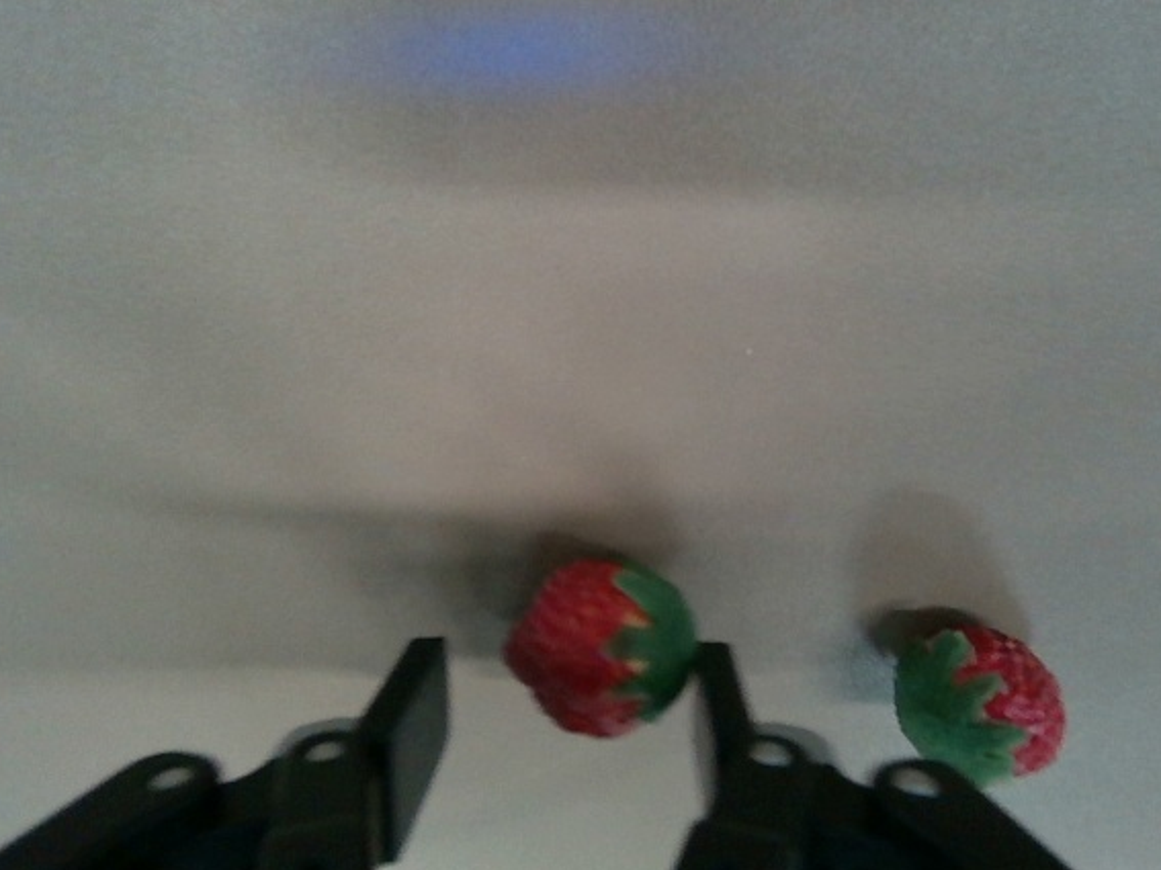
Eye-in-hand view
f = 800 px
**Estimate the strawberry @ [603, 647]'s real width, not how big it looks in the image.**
Somewhere near 3.0 cm.

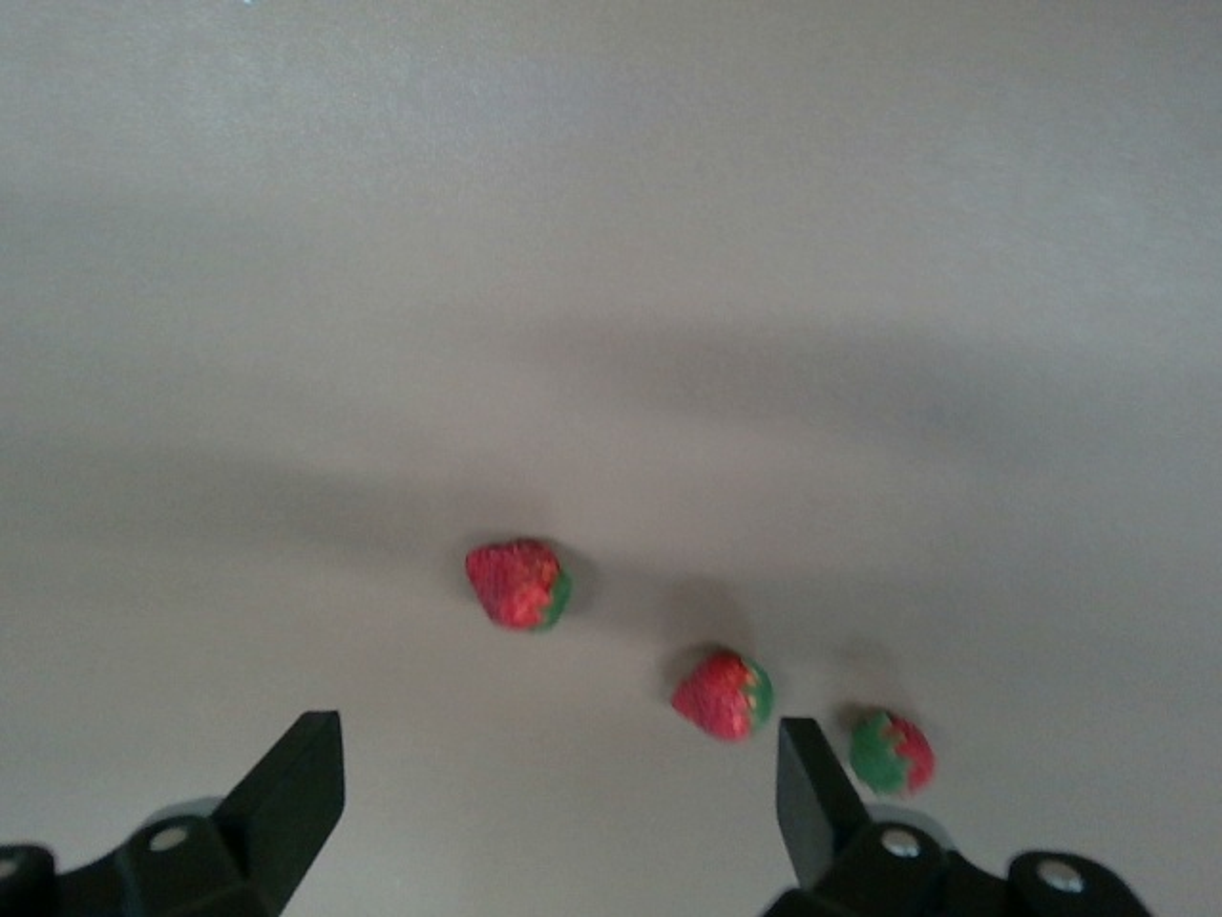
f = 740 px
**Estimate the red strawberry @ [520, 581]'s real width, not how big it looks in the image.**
Somewhere near 3.0 cm.

